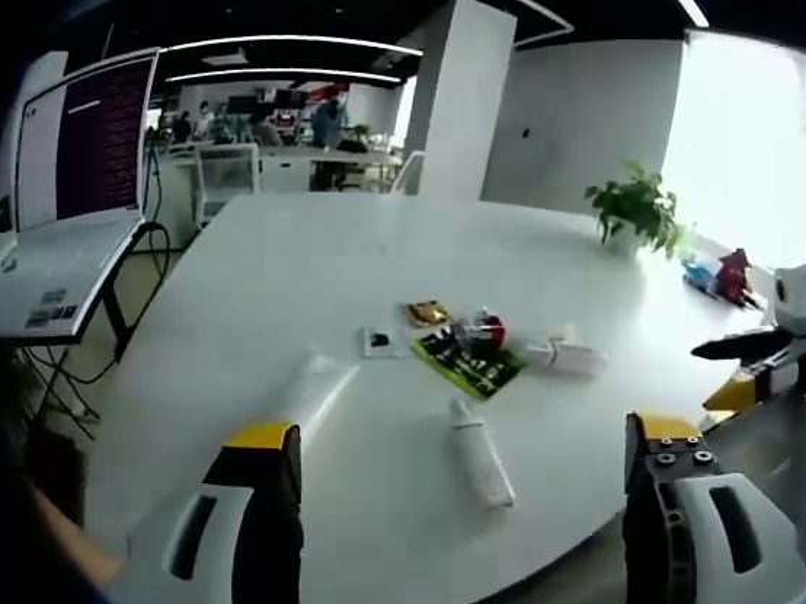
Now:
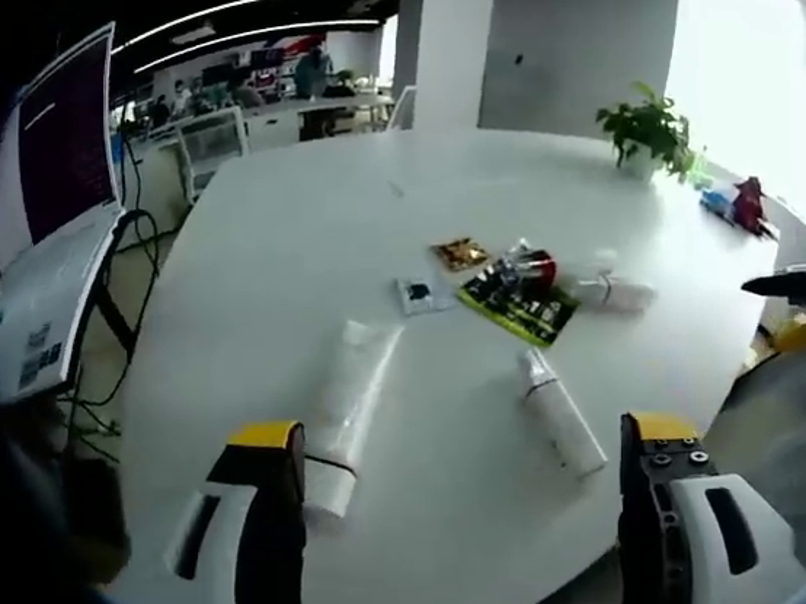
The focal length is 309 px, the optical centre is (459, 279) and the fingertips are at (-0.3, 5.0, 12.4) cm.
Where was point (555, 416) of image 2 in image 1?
[471, 455]
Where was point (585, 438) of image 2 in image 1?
[496, 476]
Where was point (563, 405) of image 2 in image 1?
[481, 446]
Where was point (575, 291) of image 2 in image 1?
[523, 355]
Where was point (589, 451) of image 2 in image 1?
[499, 488]
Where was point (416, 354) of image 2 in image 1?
[366, 391]
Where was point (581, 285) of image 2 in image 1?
[529, 350]
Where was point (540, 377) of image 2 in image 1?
[464, 420]
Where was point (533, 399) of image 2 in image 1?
[455, 439]
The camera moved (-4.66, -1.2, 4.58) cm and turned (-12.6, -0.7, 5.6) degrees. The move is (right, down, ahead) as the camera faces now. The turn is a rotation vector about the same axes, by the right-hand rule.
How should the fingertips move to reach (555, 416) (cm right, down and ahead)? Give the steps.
Match in image 1: (471, 455)
Lens distortion: too large to triangulate
Depth by eye ≈ 20.8 cm
Right of the camera ≈ 7.2 cm
Down from the camera ≈ 10.3 cm
Offset = (right, down, depth) − fingertips = (7.2, 10.3, 20.8) − (-0.3, 5.0, 12.4) = (7.5, 5.3, 8.4) cm
If I closed now, would that point be between the fingertips? no
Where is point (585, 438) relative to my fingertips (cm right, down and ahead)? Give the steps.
Match in image 1: (496, 476)
Lens distortion: too large to triangulate
Depth by eye ≈ 19.0 cm
Right of the camera ≈ 9.2 cm
Down from the camera ≈ 11.6 cm
Offset = (right, down, depth) − fingertips = (9.2, 11.6, 19.0) − (-0.3, 5.0, 12.4) = (9.5, 6.6, 6.6) cm
If I closed now, would that point be between the fingertips? no
